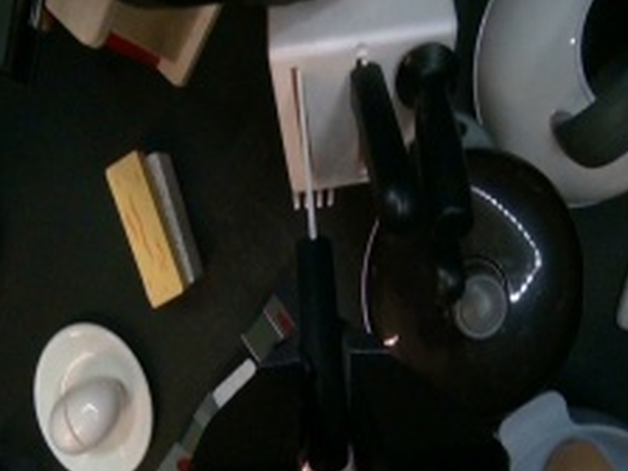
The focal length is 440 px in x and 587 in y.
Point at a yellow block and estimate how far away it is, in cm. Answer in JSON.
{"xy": [135, 206], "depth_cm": 29.1}
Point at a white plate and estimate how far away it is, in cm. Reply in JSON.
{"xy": [77, 354], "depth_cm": 34.6}
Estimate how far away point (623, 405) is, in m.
0.293
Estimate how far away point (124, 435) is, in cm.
34.7
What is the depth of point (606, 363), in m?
0.291
